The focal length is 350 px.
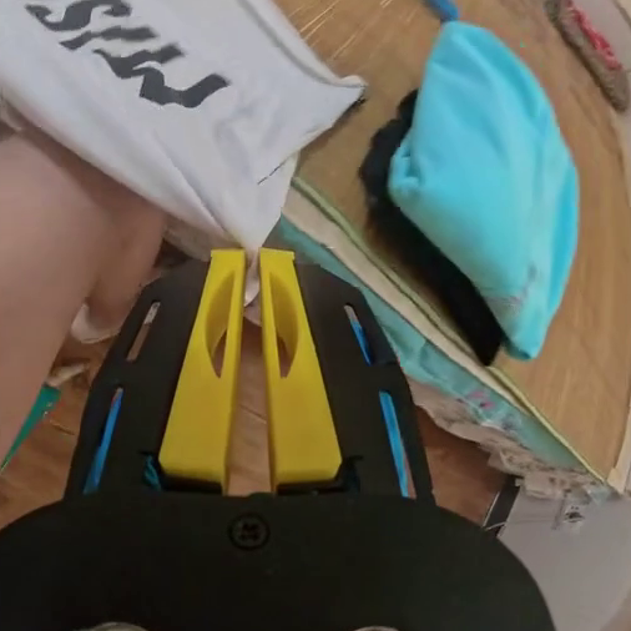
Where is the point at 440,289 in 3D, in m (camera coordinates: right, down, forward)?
(0.135, -0.024, 0.369)

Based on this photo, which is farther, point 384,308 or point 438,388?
point 438,388

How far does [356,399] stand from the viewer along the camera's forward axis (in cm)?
7.7

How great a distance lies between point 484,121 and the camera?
0.251m

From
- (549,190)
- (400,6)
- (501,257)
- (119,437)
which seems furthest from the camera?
(400,6)

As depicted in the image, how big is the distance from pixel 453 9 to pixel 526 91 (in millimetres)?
375

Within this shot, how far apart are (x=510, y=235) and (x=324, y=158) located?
17.8 centimetres

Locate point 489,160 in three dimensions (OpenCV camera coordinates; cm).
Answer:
(14.1, -11.3, 24.2)

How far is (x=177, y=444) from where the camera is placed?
0.063 metres

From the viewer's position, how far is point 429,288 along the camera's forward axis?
14.34 inches

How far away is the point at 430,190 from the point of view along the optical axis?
22.4 cm

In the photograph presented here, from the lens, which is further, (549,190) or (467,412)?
(467,412)

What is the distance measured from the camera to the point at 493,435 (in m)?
0.608

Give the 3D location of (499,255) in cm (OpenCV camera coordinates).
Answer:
(14.9, -4.3, 26.3)

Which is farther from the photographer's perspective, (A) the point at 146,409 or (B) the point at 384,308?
(B) the point at 384,308

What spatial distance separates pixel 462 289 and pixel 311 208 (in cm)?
17.9

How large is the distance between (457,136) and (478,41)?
144 millimetres

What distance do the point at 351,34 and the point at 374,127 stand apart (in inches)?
5.78

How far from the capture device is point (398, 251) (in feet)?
1.129

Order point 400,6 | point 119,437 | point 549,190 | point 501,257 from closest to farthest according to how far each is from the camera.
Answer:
point 119,437
point 501,257
point 549,190
point 400,6

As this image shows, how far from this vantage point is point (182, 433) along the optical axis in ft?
0.214

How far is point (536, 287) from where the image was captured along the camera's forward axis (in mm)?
315

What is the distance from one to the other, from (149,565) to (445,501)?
1293 mm
